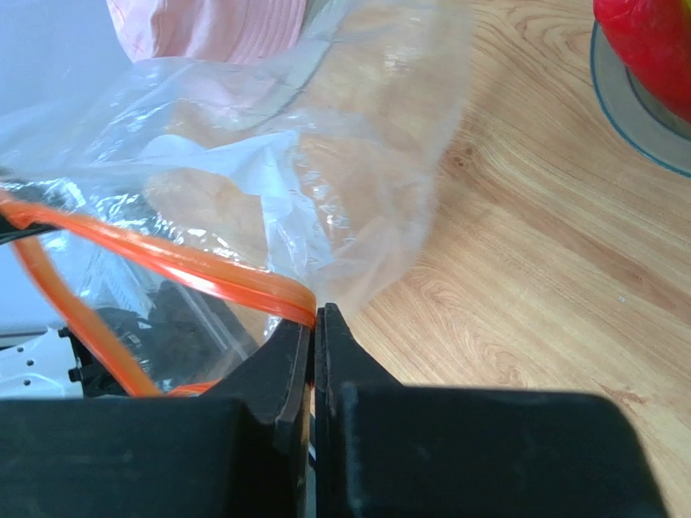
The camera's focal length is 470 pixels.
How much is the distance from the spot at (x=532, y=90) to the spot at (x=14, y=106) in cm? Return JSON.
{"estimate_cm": 57.9}
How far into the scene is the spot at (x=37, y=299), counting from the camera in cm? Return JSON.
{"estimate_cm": 73.8}
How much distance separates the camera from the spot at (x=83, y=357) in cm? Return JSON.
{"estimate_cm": 43.6}
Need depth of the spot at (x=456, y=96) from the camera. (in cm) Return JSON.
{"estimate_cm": 36.8}
